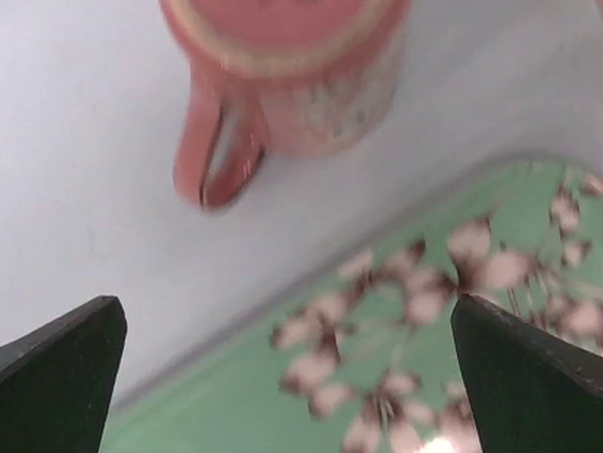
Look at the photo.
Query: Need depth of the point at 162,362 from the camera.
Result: About 0.293 metres.
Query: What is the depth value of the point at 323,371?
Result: 0.281 metres.
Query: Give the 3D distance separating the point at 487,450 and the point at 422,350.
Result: That's roughly 0.152 metres.
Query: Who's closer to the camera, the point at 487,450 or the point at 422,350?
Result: The point at 487,450 is closest.
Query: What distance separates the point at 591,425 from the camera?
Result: I'd say 0.083 metres.
